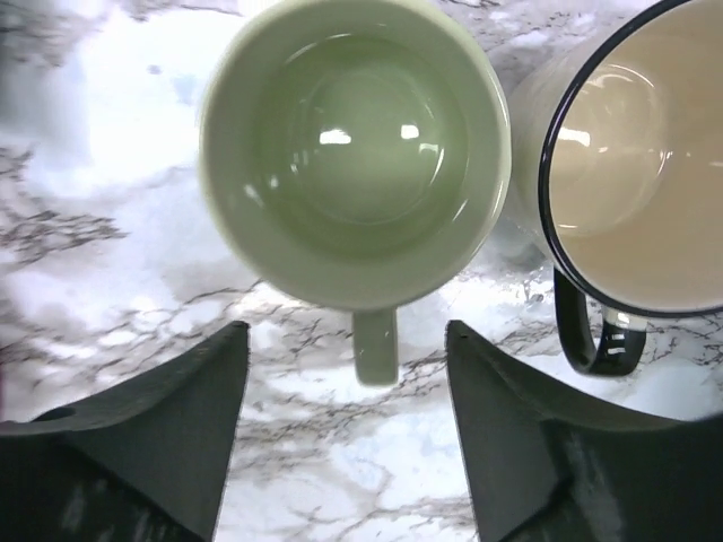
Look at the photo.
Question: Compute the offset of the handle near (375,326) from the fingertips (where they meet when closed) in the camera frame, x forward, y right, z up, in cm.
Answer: (-0.1, 1.0, 0.2)

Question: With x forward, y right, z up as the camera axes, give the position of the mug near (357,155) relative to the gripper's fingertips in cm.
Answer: (5.6, 0.3, 7.4)

